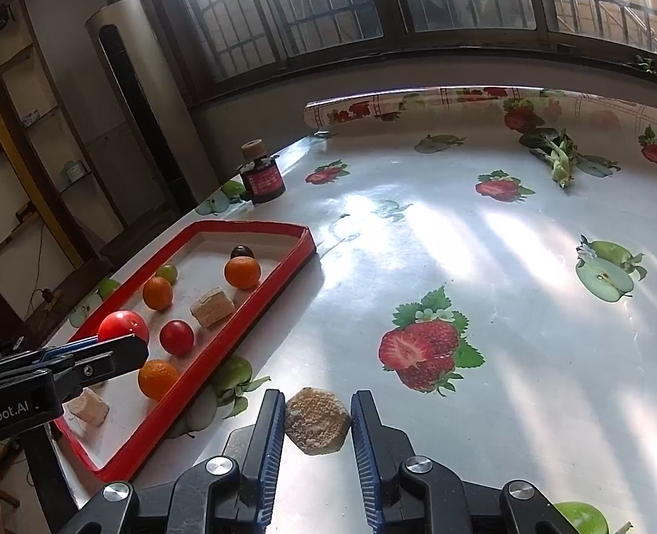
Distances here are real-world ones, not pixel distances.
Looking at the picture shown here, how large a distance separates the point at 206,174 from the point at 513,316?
83.87 inches

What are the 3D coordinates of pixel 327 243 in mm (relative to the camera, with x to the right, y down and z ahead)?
(-1, -25, 375)

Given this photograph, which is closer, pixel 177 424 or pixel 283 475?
pixel 283 475

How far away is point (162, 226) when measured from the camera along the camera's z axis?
1.568m

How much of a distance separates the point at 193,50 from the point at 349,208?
6.978 feet

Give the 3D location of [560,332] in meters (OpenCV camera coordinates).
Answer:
(0.170, 0.042, 0.209)

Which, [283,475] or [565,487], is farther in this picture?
[283,475]

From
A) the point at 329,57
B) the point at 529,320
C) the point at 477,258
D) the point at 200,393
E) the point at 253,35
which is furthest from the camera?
the point at 253,35

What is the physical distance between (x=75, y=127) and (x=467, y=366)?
2209mm

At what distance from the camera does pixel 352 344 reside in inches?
10.03

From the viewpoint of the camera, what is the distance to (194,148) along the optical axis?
1.944 meters

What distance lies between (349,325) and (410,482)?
0.202 meters

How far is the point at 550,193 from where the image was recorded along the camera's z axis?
0.351 meters

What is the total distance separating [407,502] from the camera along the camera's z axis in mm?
66

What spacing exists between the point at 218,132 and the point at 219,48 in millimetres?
612

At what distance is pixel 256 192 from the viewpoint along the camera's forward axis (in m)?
0.509

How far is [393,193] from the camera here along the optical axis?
1.412ft

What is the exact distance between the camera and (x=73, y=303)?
1460 millimetres

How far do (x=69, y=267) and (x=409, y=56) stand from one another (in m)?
2.196

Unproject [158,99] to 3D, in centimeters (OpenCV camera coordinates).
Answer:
(-95.0, -99.7, 165.0)

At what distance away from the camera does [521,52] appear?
0.937 metres

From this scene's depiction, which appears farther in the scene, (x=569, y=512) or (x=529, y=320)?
(x=529, y=320)

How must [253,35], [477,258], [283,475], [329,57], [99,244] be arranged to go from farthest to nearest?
[99,244], [253,35], [329,57], [477,258], [283,475]
